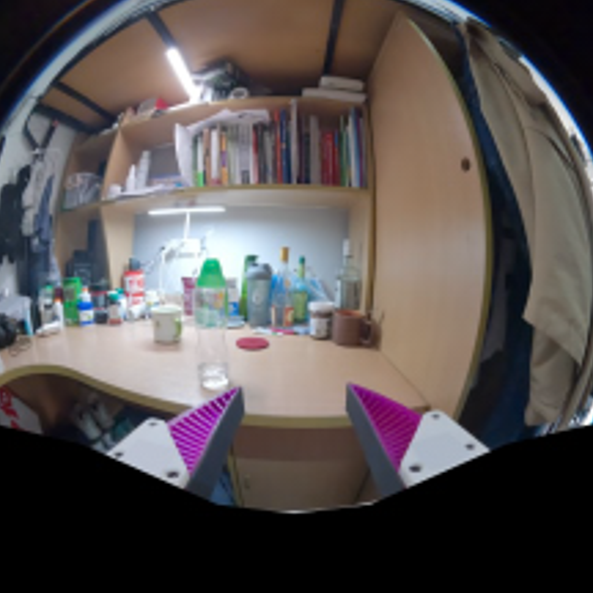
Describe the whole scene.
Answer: A wooden desk stands in a nook with a row of books on the shelf above it and a lit lamp below the shelf. Bottles, mugs and other small items are spread across the desk, and clothes hang on both sides. Two gripper fingers with purple ridged inner faces reach in from the bottom.
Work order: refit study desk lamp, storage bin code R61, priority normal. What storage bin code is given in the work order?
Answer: The storage bin code is R61.
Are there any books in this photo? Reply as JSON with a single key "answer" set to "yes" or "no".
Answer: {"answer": "yes"}
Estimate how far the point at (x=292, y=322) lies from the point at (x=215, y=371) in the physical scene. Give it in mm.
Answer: about 438 mm
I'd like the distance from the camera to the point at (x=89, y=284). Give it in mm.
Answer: about 754 mm
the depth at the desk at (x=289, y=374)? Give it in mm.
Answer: about 482 mm
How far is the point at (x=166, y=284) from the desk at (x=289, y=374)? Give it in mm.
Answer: about 889 mm
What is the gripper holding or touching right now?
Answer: The gripper is open and isn't holding anything.
